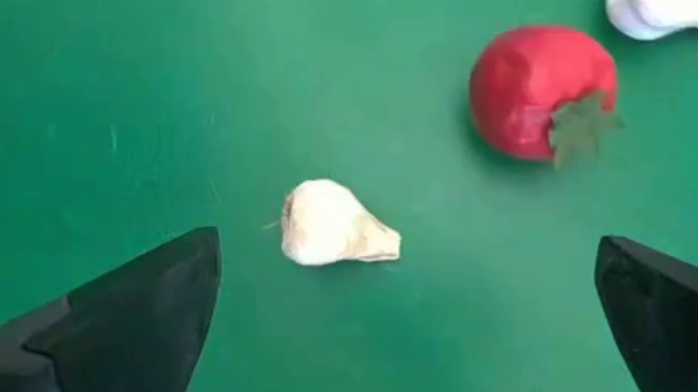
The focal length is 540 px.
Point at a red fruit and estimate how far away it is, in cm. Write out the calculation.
Position in the image: (545, 71)
Opposite edges: (470, 95), (616, 95)
Apparent size = 616 − 470 = 146 px
Actual size ≈ 6.7 cm
Depth = focal length × actual size ÷ apparent size = 540 × 6.7 ÷ 146 = 24.8 cm
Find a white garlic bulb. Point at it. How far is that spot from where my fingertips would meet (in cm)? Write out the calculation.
Where the fingertips would meet: pixel (415, 252), depth ≈ 10.9 cm
White garlic bulb: pixel (331, 230), depth ≈ 25.8 cm
Ahead = object depth − fingertip depth = 25.8 − 10.9 = 14.9 cm
Right of the fingertips ≈ -2.6 cm
Down from the fingertips ≈ 1.5 cm
Total distance = √(ahead² + right² + down²) = √(14.9² + (-2.6)² + 1.5²) = 15.2 cm
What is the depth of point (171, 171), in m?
0.31
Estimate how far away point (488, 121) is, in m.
0.26
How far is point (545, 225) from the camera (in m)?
0.29
